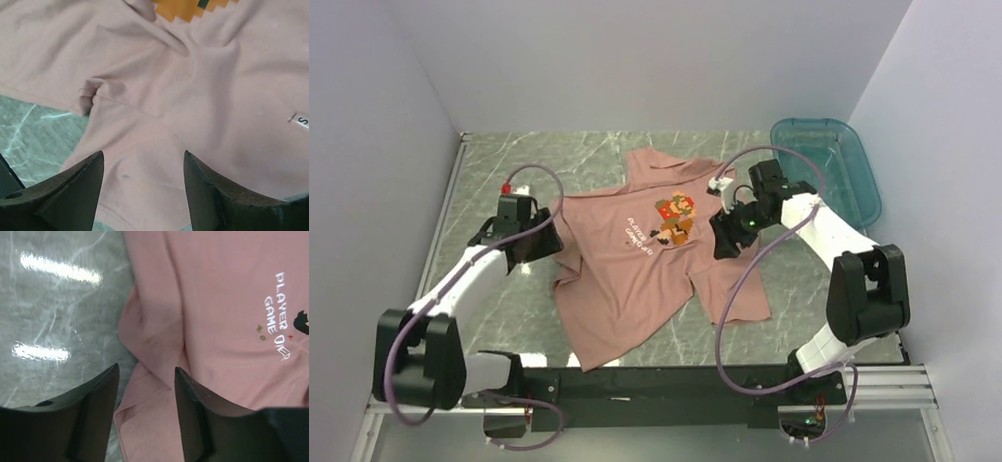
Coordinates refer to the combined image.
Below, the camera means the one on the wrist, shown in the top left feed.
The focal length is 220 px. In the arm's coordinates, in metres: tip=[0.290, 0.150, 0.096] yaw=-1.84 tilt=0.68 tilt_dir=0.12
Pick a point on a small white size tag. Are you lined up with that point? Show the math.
Small white size tag: at (303, 121)
Where the gripper would land if lowered vertically: (169, 128)
Error right in the picture: about 0.120 m
Error up in the picture: about 0.016 m
Picture right, in the arm's axes = (cos(yaw), sin(yaw)) = (cos(-1.84), sin(-1.84)) = (-0.266, -0.964)
Picture up, in the arm's axes = (-sin(yaw), cos(yaw)) = (0.964, -0.266)
Move = error right * picture right + error up * picture up = 0.120 * (-0.266, -0.964) + 0.016 * (0.964, -0.266) = (-0.016, -0.120) m
New position = tip + move = (0.290, 0.150) + (-0.016, -0.120) = (0.274, 0.030) m
Distance to move = sqrt((-0.016)^2 + (-0.120)^2) = 0.121 m
Lined up (within 0.02 m)? 0.121 >= 0.02, so no
